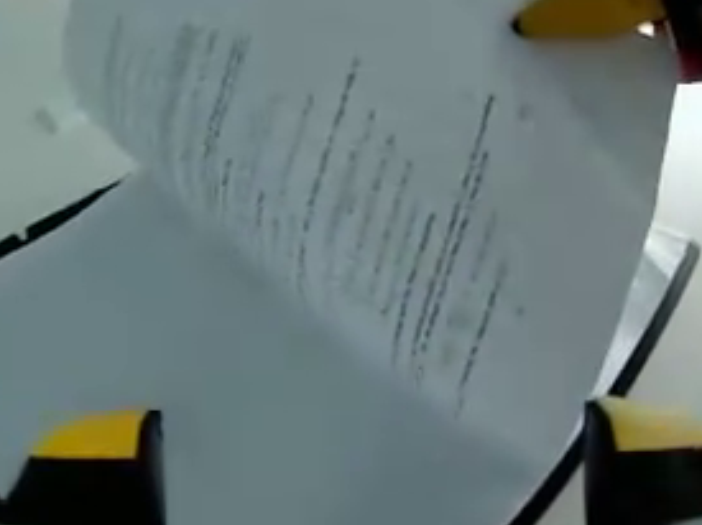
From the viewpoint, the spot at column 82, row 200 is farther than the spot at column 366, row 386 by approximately 9.8 cm.
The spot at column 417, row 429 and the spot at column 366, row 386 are 3.0 cm apart.
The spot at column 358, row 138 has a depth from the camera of 19.3 cm.
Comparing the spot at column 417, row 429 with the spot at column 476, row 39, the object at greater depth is the spot at column 417, row 429.
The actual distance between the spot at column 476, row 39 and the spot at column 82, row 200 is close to 28.0 cm.
